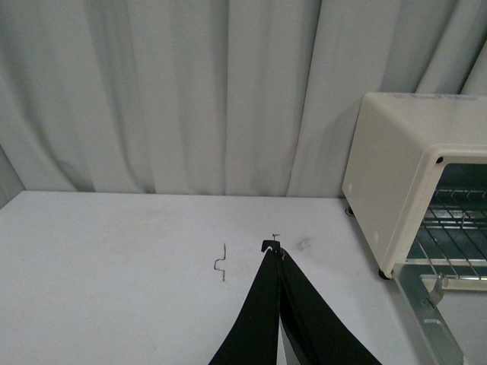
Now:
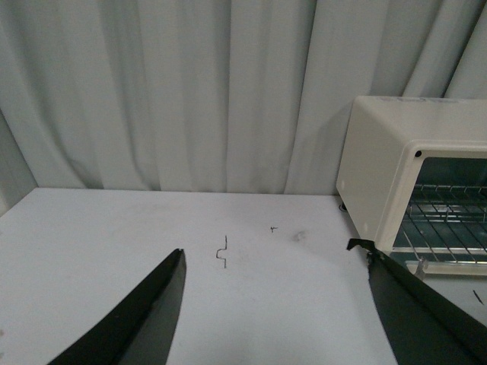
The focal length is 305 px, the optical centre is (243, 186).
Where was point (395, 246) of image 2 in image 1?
[409, 258]
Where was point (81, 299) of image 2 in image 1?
[66, 317]
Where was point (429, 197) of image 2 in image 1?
[444, 202]
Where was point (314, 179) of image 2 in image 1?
[319, 181]
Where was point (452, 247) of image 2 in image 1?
[471, 258]
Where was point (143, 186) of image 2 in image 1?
[136, 188]
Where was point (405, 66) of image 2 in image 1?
[420, 59]
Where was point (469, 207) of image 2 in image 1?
[486, 212]
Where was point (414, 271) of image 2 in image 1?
[431, 288]
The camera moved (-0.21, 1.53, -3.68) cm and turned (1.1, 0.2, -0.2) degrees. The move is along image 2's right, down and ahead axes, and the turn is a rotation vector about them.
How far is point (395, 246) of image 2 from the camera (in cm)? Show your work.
Match in image 1: (409, 258)
Lens distortion: small
With the camera's turn undone = (409, 258) rotated by (-1.1, -0.2, 0.2) degrees = (408, 265)
Shift in y = 265 - 246 = 19 px
Pixels from centre = 265 - 186 = 79 px
Depth = (focal length * move down - pixels from centre * move ahead) / shift = (305 * 1.53 - 79 * (-3.68)) / 19 = (466.65 - (-290.72)) / 19 = 757.37 / 19 = 39.9 cm
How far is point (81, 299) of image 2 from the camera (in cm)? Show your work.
Match in image 1: (66, 317)
Lens distortion: small
With the camera's turn undone = (66, 317) rotated by (-1.1, -0.2, 0.2) degrees = (63, 324)
Shift in y = 324 - 299 = 25 px
Pixels from centre = 324 - 186 = 138 px
Depth = (focal length * move down - pixels from centre * move ahead) / shift = (305 * 1.53 - 138 * (-3.68)) / 25 = (466.65 - (-507.84)) / 25 = 974.49 / 25 = 39.0 cm
